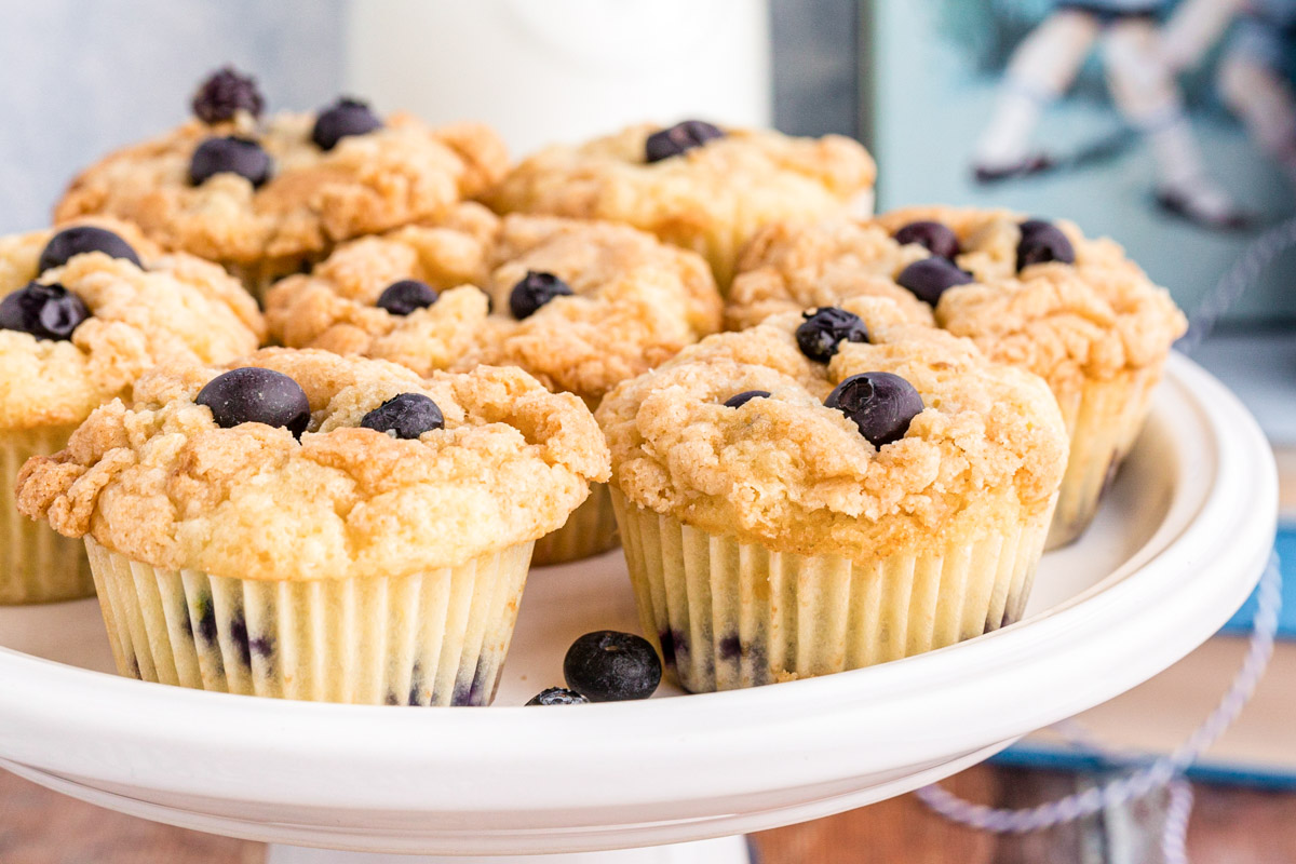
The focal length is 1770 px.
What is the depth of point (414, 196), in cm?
33.7
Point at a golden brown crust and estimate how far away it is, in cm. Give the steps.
Location: (324, 473)
Edge pixels: (18, 488), (604, 457)
Apparent size = √((604 − 18)² + (488 − 457)²) = 587 px
Actual size ≈ 7.8 cm
Distance from the camera = focal length × actual size / apparent size = 1770 × 7.8 / 587 = 23.5 cm
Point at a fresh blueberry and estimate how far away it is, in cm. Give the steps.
Location: (257, 400)
Edge pixels: (200, 391), (310, 408)
Apparent size = √((310 − 200)² + (408 − 391)²) = 111 px
Actual size ≈ 1.5 cm
Distance from the camera = focal length × actual size / apparent size = 1770 × 1.5 / 111 = 23.9 cm
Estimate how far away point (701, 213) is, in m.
0.340
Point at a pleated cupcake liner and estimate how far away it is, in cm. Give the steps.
Location: (315, 631)
Edge pixels: (105, 623), (510, 635)
Apparent size = √((510 − 105)² + (635 − 623)²) = 405 px
Actual size ≈ 5.5 cm
Distance from the camera = focal length × actual size / apparent size = 1770 × 5.5 / 405 = 24.0 cm
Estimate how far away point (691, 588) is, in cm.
26.3
